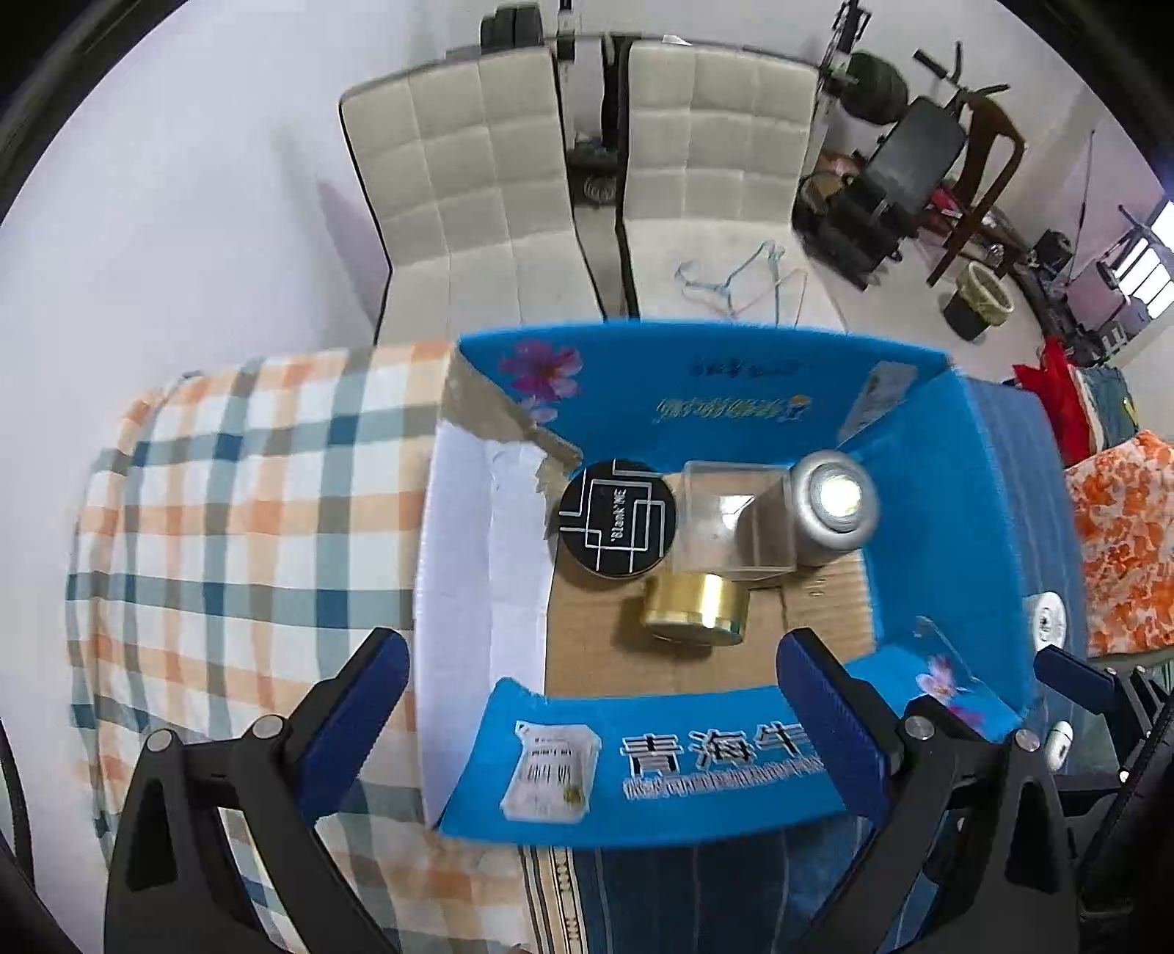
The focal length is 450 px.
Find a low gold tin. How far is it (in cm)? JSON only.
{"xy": [693, 606], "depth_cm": 24.5}
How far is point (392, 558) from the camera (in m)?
0.307
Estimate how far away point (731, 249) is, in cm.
79.5
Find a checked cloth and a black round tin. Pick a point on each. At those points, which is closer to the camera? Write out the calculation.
Checked cloth: pixel (243, 514), depth ≈ 31.7 cm
Black round tin: pixel (615, 516), depth ≈ 28.1 cm
Comparison: 28.1 < 31.7
Closer: black round tin
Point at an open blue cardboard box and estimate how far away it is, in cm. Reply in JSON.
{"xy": [734, 389], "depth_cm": 27.5}
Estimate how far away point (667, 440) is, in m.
0.312
